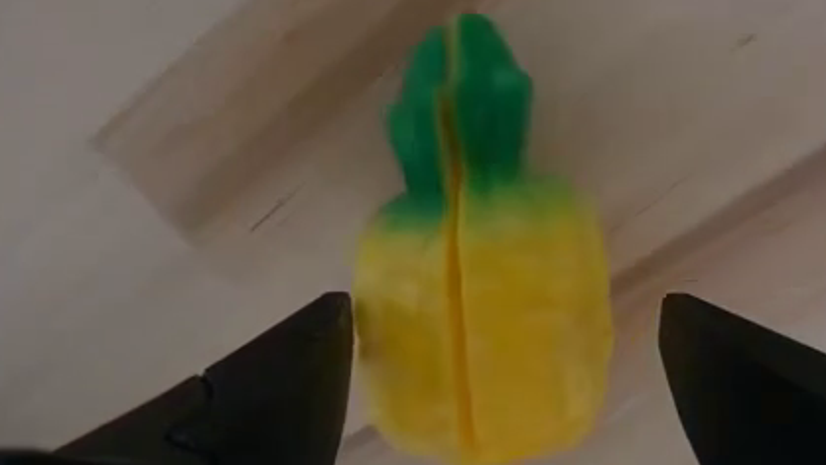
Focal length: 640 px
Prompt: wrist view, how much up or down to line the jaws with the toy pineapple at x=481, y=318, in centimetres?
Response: up: 0.8

